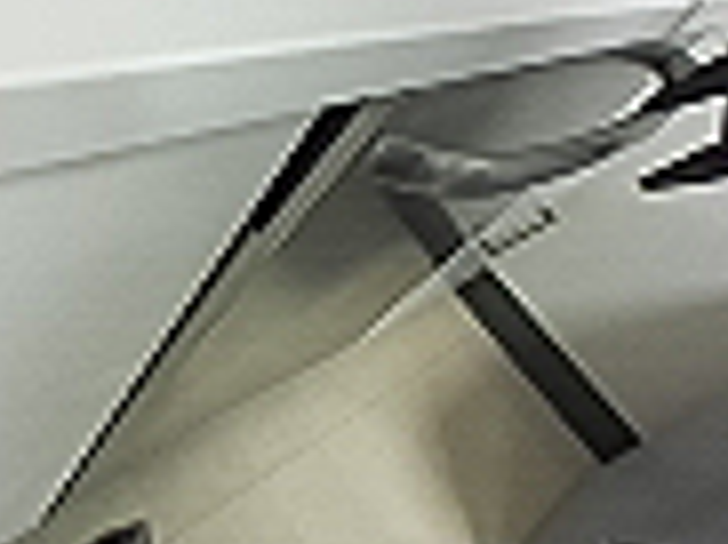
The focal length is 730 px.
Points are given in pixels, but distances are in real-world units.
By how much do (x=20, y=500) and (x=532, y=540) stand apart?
0.996 metres

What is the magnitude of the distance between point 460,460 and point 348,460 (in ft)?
0.864

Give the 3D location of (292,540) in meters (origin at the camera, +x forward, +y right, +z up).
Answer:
(1.152, -0.116, -0.422)

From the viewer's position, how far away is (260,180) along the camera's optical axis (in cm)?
41.9

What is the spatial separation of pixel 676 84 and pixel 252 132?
1.227ft

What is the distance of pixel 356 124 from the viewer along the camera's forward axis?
40.2 cm

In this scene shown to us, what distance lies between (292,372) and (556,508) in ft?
2.084

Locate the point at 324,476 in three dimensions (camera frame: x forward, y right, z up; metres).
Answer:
(1.257, -0.072, -0.349)

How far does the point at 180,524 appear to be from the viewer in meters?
1.059

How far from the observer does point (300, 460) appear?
4.086ft

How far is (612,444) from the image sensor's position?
1653mm

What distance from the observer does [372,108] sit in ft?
1.298

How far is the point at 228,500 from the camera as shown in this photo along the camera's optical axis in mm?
1126

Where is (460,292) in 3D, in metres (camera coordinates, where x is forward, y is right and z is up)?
(1.748, 0.217, -0.046)

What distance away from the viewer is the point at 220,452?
1.166 m

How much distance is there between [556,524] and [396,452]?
30.1 cm

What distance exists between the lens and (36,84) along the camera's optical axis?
0.657 feet

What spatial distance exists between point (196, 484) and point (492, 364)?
0.801m
